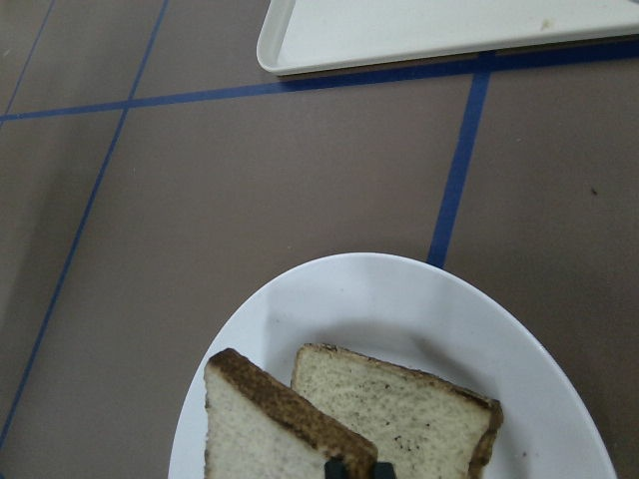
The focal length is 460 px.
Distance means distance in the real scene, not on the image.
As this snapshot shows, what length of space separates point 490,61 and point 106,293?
1.195ft

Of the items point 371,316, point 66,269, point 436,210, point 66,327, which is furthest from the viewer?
point 66,269

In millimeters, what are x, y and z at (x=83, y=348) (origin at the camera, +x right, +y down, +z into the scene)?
(-213, 99, 413)

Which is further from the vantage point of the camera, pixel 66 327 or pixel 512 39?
pixel 66 327

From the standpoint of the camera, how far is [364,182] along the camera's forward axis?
29.0 centimetres

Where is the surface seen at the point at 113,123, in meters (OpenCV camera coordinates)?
(-0.236, -0.131, 0.526)

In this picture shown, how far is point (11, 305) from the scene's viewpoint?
528 millimetres

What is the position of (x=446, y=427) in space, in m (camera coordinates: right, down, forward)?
(0.049, 0.074, 0.181)

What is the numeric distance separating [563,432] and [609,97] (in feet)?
0.522

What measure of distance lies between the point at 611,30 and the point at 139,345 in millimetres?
372

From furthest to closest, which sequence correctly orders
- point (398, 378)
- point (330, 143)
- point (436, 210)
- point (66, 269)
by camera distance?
point (66, 269) → point (330, 143) → point (436, 210) → point (398, 378)

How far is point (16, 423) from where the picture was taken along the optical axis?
0.438 meters

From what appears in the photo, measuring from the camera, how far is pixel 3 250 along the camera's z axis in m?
0.595

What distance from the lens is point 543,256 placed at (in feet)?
0.707

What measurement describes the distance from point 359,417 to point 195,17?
45.7cm

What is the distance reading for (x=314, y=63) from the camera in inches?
13.46

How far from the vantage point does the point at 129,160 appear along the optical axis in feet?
1.561

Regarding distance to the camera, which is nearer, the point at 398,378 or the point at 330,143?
the point at 398,378

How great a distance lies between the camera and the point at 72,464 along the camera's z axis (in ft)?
1.207

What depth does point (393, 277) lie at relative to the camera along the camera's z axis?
8.39 inches

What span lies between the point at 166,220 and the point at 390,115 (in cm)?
21.8

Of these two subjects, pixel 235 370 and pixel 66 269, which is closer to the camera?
pixel 235 370

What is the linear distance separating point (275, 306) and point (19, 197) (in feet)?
1.770
